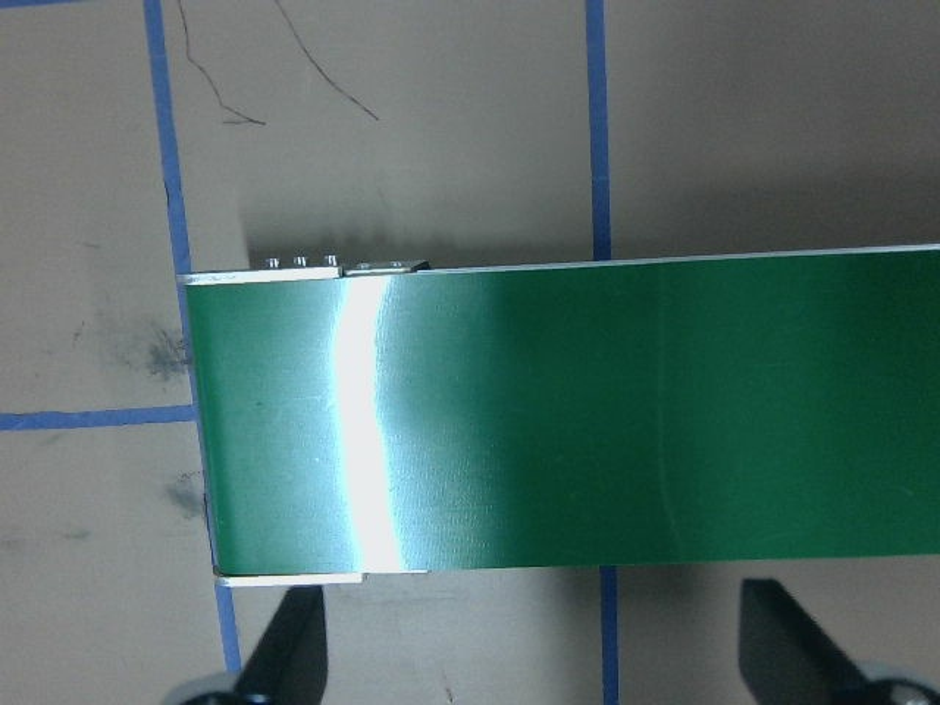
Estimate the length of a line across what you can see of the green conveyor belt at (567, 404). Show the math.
Actual size ≈ 14.9 cm
Opposite edges: (562, 267), (574, 565)
Size in pixels = √((574 − 562)² + (565 − 267)²) = 298 px
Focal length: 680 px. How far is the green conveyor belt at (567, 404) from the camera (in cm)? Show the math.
Depth = focal length × actual size / size in pixels = 680 × 14.9 / 298 = 34.0 cm
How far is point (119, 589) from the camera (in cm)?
43.5
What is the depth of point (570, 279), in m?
0.324
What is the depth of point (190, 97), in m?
0.383
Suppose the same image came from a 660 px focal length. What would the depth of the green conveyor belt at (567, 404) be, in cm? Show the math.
Depth = focal length × actual size / size in pixels = 660 × 14.9 / 298 = 33.0 cm
